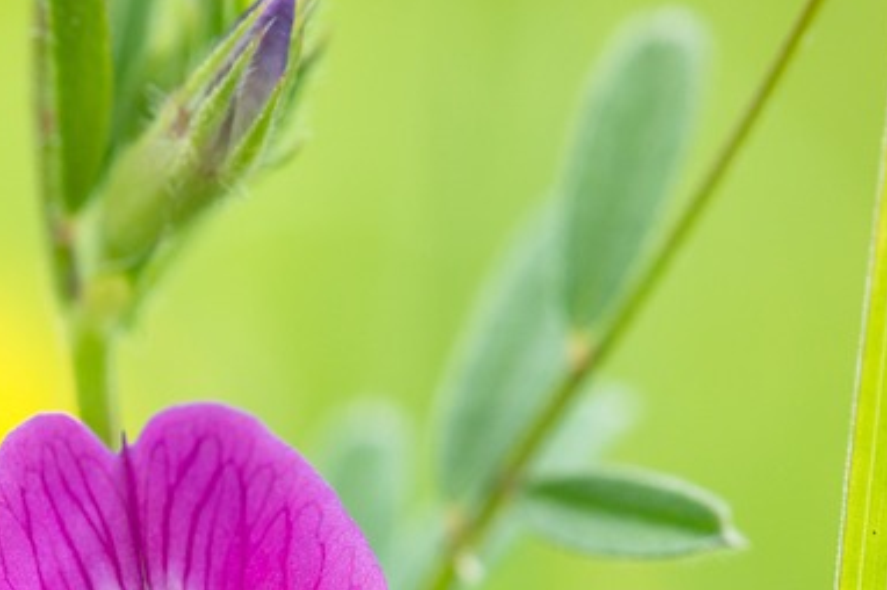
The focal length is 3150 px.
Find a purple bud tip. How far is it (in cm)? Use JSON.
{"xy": [265, 52], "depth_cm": 10.5}
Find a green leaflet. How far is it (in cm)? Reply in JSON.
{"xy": [628, 159], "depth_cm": 12.7}
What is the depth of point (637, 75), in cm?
12.8
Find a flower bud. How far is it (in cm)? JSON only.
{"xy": [205, 131], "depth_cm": 10.7}
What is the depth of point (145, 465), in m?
0.107
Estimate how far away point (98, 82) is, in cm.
11.1
